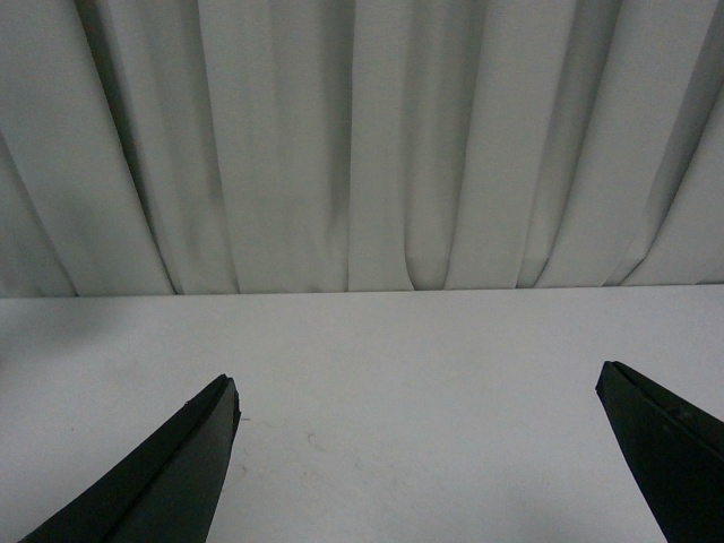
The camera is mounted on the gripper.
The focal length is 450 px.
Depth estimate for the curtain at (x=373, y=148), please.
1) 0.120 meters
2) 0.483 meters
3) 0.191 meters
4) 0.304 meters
2) 0.483 meters
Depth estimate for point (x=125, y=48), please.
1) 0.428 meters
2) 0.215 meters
1) 0.428 meters
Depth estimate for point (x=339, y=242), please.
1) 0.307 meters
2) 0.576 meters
2) 0.576 meters
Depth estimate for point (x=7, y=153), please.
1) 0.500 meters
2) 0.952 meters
1) 0.500 meters
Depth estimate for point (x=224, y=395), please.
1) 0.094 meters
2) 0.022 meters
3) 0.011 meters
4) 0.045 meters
1) 0.094 meters
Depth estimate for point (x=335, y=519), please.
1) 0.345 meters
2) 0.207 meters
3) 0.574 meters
1) 0.345 meters
